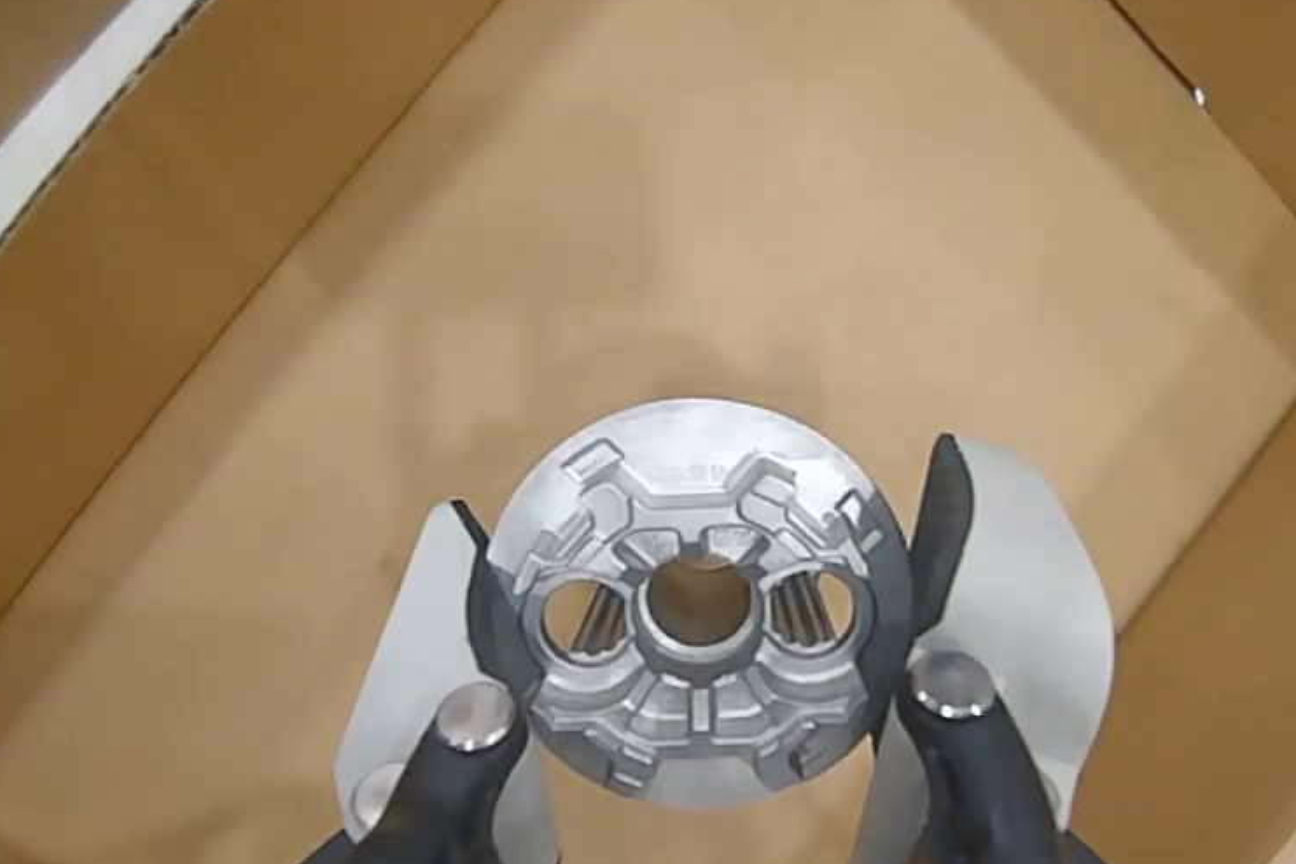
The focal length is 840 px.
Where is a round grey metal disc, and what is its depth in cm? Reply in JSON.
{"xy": [695, 644], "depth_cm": 11.2}
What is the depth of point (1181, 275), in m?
0.213
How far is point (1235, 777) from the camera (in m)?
0.174
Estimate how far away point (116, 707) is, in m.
0.178
